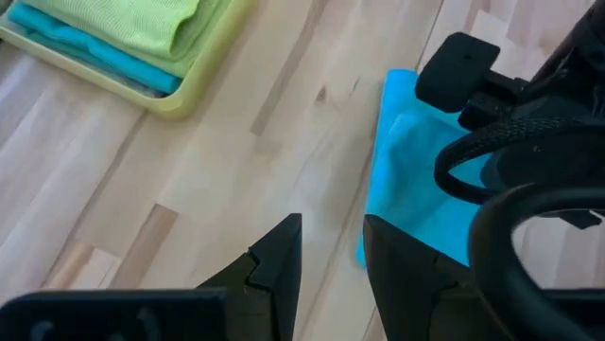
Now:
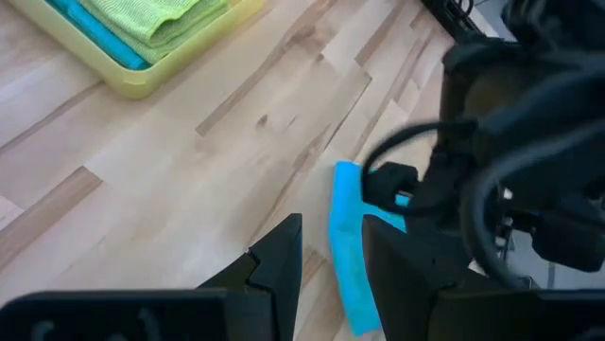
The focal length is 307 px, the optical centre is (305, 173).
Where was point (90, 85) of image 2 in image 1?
[138, 118]
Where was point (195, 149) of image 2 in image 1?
[256, 152]
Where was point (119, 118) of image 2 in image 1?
[174, 144]
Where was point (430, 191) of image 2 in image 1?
moved
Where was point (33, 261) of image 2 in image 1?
hidden
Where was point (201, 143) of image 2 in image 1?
[261, 144]
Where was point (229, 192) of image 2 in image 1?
[303, 190]
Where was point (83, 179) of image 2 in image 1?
[161, 216]
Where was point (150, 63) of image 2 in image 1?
[181, 78]
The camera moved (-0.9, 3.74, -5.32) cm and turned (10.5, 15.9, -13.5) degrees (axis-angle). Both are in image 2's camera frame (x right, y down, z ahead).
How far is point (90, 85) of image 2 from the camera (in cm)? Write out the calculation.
Match in image 1: (138, 118)
Lens distortion: small
Without the rotation = (138, 118) rotated by (-10.5, -15.9, 13.5) degrees = (29, 114)
Shift in x = 29 - 90 = -61 px
Pixels from centre = 29 - 305 = -276 px
Depth = (focal length * move right - pixels from centre * move ahead) / shift = (307 * (-0.9) - (-276) * (-5.32)) / (-61) = (-276.3 - 1468.32) / (-61) = -1744.62 / (-61) = 28.6 cm
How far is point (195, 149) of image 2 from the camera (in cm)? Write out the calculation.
Match in image 1: (256, 152)
Lens distortion: small
Without the rotation = (256, 152) rotated by (-10.5, -15.9, 13.5) degrees = (163, 186)
Shift in y = 186 - 149 = 37 px
Pixels from centre = 186 - 173 = 13 px
Depth = (focal length * move down - pixels from centre * move ahead) / shift = (307 * 3.74 - 13 * (-5.32)) / 37 = (1148.18 - (-69.16)) / 37 = 1217.34 / 37 = 32.9 cm
